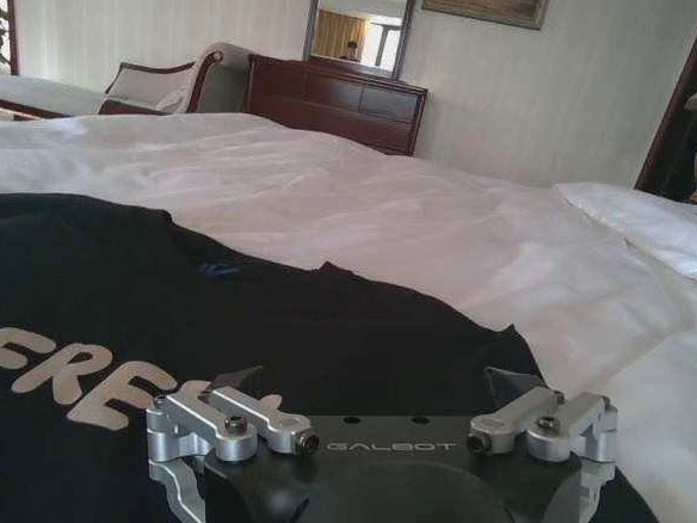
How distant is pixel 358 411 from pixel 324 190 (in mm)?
535

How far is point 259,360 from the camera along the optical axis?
302 mm

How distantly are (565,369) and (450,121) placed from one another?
3.138 meters

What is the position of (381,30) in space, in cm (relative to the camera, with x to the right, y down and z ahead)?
(22.1, -155.3, 315.2)

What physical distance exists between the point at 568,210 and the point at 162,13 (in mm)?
3390

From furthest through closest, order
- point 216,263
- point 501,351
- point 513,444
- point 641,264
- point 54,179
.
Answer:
1. point 641,264
2. point 54,179
3. point 216,263
4. point 501,351
5. point 513,444

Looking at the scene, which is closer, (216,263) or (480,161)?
(216,263)

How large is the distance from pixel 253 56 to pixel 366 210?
2.616 meters

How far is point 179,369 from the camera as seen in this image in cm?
27.9

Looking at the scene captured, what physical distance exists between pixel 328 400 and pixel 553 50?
3.386 metres

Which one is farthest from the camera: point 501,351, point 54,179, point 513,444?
point 54,179

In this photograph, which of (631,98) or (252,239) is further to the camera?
(631,98)

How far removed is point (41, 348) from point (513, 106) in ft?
11.032

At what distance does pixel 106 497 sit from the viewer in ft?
0.644

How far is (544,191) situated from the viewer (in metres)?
1.382

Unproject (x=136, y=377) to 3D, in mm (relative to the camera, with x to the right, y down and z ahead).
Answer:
(-120, 66, 264)

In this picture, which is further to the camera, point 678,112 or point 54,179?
point 678,112

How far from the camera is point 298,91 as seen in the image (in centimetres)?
294.9

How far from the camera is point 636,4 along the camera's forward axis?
2869 mm

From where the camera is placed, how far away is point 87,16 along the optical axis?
11.358ft

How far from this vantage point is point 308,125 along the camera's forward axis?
9.842ft

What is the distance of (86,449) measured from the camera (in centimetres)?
21.4

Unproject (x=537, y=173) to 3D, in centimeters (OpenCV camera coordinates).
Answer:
(132.5, -61.4, 326.5)
